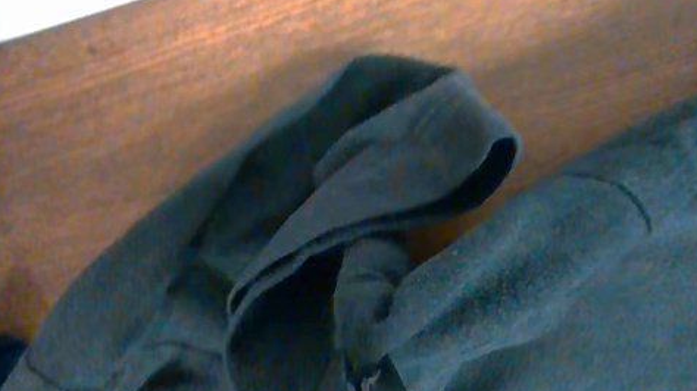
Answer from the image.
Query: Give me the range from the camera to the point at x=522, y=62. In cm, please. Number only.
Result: 19
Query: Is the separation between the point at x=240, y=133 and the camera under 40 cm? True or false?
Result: True
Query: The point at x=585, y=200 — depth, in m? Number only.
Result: 0.17
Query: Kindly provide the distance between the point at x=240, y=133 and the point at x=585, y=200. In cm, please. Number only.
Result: 14
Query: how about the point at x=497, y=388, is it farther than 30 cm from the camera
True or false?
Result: False
